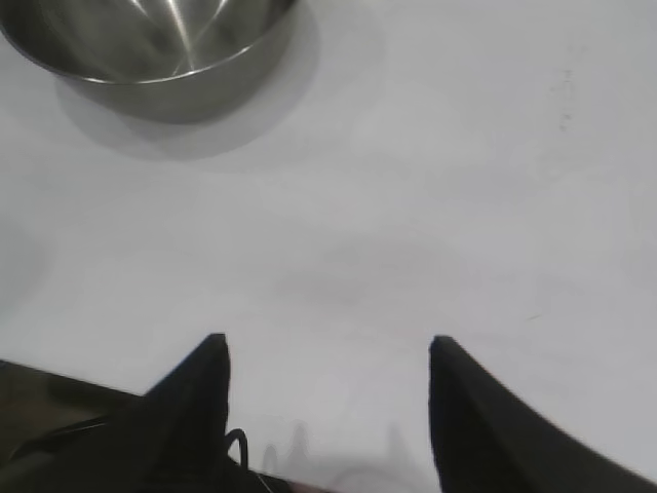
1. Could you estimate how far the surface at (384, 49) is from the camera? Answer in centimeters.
38.9cm
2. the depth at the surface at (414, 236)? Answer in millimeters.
323mm
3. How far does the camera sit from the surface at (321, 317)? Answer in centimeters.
30.2cm
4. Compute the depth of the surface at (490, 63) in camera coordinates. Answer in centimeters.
38.0cm
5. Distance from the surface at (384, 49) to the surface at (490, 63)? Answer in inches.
3.0in
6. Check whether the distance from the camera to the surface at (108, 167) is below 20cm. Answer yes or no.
no
